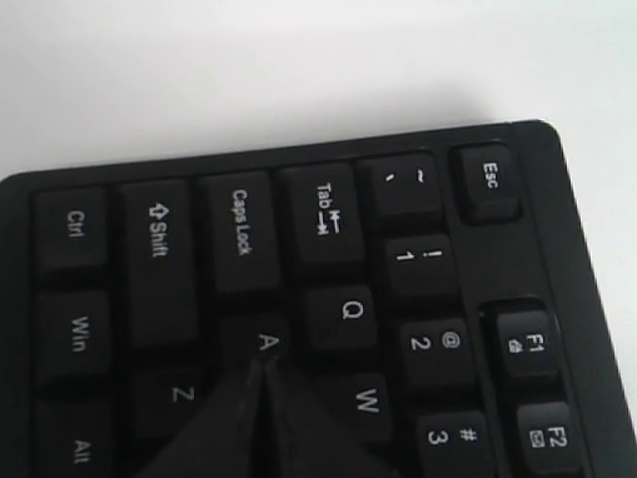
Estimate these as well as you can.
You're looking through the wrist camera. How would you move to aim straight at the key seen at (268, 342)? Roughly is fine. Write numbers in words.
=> one millimetre right; twelve millimetres up
